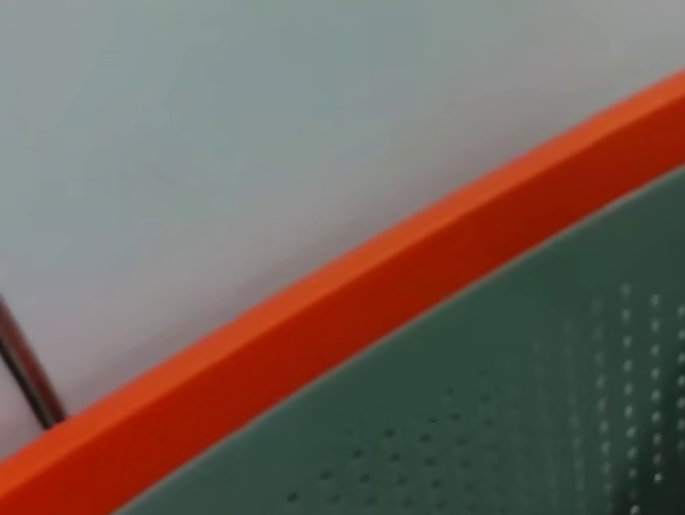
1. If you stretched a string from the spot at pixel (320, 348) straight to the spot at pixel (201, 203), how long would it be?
I get 4.2 cm.
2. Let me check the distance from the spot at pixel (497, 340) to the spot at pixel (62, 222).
Close to 11.3 cm.
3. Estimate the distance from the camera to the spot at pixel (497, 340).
Its depth is about 25.0 cm.
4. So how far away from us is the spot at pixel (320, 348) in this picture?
Estimated at 21.8 cm.
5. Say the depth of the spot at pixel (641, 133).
Looks like 24.2 cm.
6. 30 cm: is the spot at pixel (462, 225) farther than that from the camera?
No.
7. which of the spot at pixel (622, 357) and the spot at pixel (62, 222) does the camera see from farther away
The spot at pixel (622, 357) is the more distant one.
